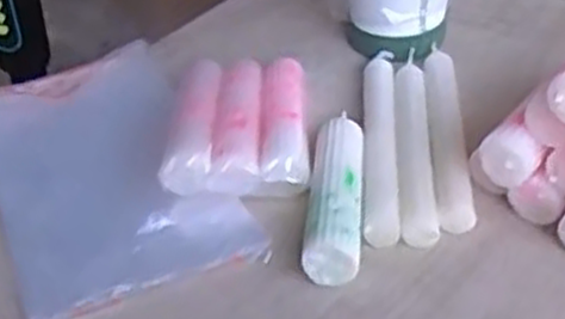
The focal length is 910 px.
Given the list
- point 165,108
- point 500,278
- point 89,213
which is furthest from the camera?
point 165,108

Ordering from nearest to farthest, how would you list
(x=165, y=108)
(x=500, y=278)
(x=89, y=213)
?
(x=500, y=278), (x=89, y=213), (x=165, y=108)

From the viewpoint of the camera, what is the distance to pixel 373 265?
1.818 feet

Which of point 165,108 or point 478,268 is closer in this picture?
point 478,268

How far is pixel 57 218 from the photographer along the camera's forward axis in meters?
0.600

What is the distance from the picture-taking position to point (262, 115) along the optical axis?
2.107 feet

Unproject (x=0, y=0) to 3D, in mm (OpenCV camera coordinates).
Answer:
(-346, -195, 1091)

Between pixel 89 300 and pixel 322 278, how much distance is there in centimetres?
13.9

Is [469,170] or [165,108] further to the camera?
[165,108]

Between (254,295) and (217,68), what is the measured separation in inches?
8.51

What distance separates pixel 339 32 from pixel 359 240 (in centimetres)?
28.0

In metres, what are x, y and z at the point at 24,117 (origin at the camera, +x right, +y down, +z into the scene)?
(-0.203, -0.033, 0.702)

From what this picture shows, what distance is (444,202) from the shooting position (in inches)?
22.63

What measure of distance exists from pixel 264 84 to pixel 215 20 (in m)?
0.171

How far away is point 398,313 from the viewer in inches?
20.69

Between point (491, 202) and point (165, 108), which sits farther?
point (165, 108)

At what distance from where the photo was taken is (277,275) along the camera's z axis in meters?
0.556

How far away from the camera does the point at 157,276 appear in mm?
560

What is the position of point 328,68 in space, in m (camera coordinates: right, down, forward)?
(0.038, -0.074, 0.749)

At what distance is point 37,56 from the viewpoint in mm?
1175

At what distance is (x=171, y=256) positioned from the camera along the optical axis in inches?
22.58

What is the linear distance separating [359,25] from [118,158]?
228 mm

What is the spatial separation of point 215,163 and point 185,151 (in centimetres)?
2.2
